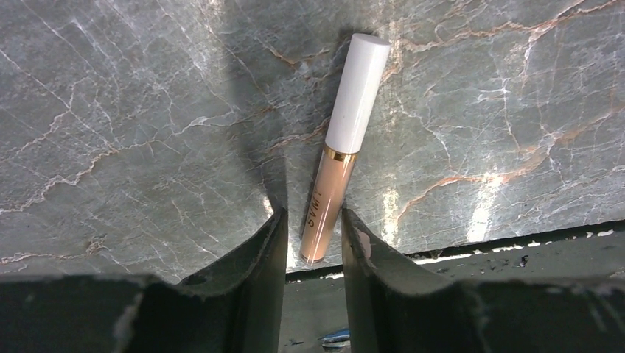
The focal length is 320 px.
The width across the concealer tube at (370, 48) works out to 1.2 cm.
